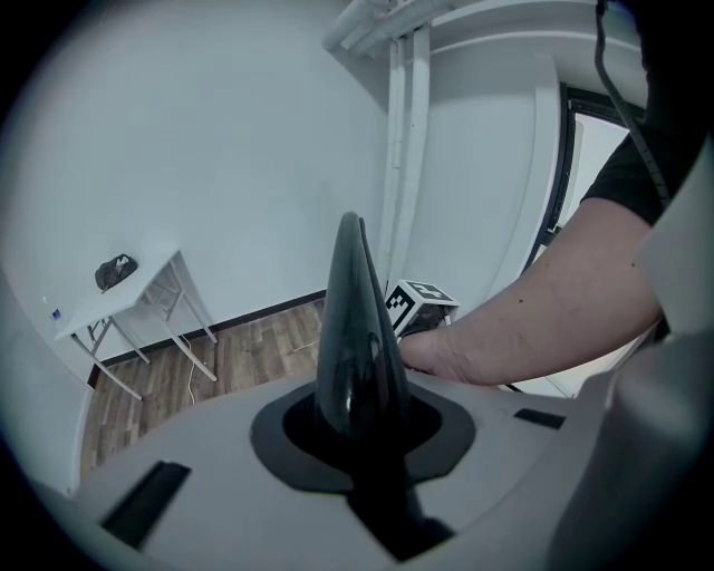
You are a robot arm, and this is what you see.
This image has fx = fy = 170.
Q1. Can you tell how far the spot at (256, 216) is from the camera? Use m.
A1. The camera is 0.964 metres from the spot at (256, 216).

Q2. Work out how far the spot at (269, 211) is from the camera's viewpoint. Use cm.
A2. Roughly 99.1 centimetres from the viewpoint.

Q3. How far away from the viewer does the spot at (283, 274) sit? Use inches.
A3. Around 50.5 inches.

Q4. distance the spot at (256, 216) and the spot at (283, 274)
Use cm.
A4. roughly 49.1 centimetres

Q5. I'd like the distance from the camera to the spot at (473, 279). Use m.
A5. It's roughly 0.932 metres from the lens.

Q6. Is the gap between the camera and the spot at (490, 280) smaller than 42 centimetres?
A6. No

